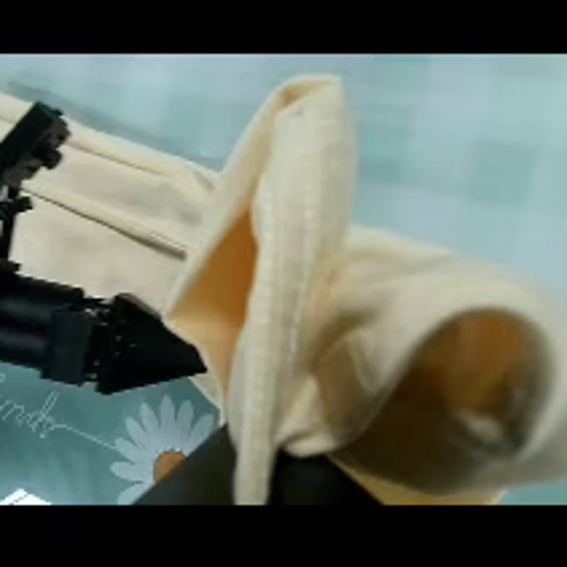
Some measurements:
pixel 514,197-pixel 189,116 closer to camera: pixel 514,197
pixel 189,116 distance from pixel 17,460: 33.6 cm
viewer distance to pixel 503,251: 39.2 cm
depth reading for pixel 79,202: 51.7 cm
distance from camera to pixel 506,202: 39.3 cm
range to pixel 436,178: 41.0 cm
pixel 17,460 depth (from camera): 53.3 cm
